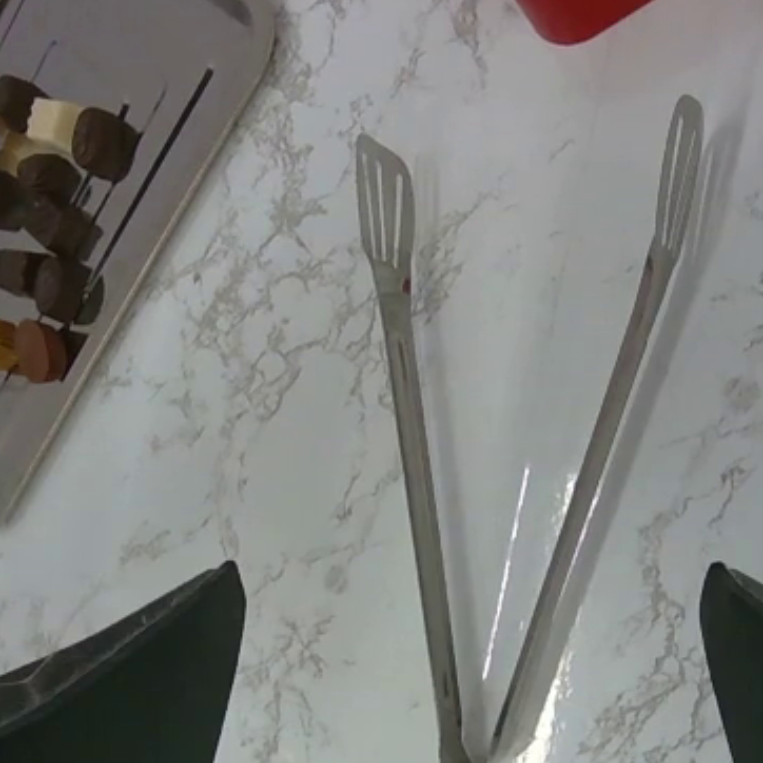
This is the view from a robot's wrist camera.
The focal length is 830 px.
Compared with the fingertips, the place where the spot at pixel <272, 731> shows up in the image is lower.
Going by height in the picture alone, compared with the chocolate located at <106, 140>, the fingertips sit lower.
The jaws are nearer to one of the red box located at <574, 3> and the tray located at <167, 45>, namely the red box.
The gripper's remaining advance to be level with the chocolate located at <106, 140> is 35.6 centimeters.
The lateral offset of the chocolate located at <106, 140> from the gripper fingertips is 20.2 centimeters left.
